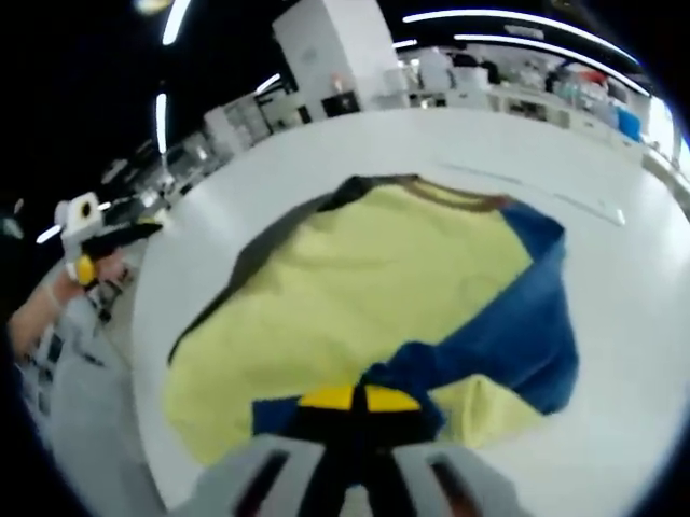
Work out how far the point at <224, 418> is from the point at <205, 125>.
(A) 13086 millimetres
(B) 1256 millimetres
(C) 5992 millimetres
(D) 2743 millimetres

C

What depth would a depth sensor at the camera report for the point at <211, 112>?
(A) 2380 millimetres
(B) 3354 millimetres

B

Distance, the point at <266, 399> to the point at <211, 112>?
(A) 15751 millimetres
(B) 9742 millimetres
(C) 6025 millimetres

C

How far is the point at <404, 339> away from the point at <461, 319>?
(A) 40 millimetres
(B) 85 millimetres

A

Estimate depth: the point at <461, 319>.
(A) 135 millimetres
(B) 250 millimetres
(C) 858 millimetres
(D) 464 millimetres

A

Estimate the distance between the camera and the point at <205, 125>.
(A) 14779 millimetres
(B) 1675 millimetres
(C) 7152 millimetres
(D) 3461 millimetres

D

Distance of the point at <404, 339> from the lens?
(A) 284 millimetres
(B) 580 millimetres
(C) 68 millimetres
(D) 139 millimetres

D

